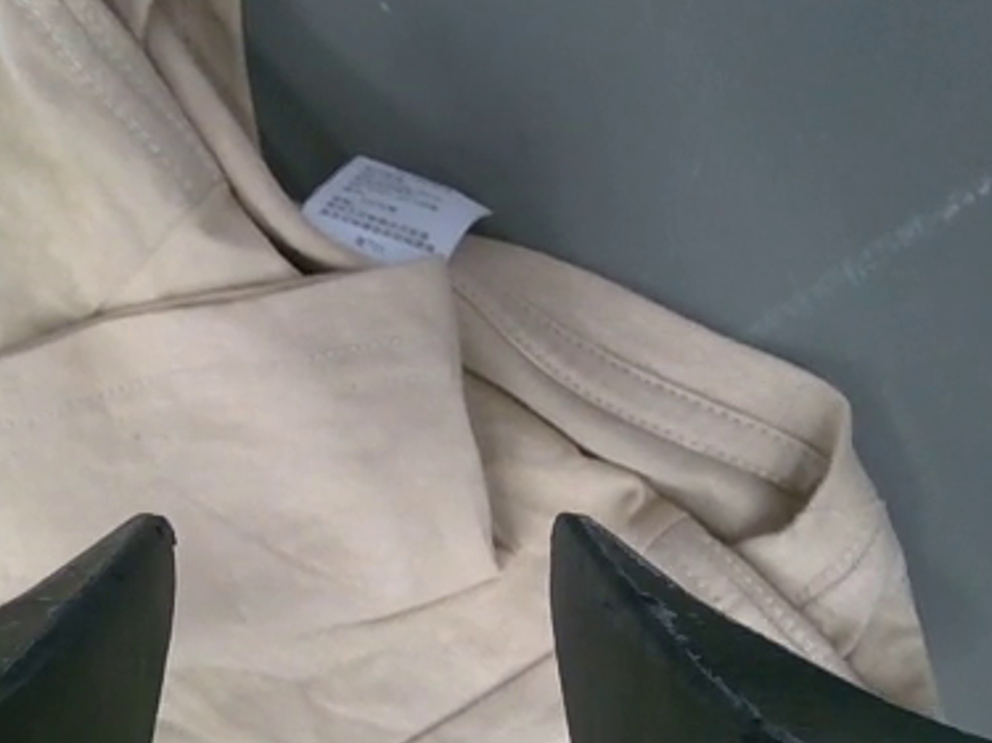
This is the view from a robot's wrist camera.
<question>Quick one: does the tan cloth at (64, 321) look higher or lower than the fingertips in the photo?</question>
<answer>The tan cloth at (64, 321) is higher in the photo.</answer>
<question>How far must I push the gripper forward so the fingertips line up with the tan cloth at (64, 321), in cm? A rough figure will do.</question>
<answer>8 cm more.</answer>
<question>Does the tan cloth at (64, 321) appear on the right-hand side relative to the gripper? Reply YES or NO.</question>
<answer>NO</answer>
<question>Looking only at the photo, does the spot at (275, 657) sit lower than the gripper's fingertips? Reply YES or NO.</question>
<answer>YES.</answer>
